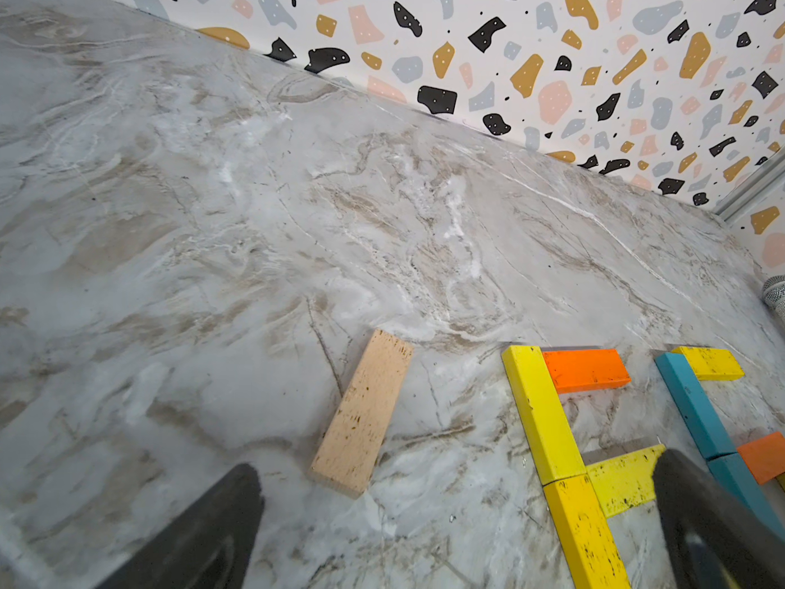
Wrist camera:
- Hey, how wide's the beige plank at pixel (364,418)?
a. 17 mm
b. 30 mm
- b
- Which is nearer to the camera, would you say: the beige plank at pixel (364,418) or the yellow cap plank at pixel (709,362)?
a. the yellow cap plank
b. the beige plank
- b
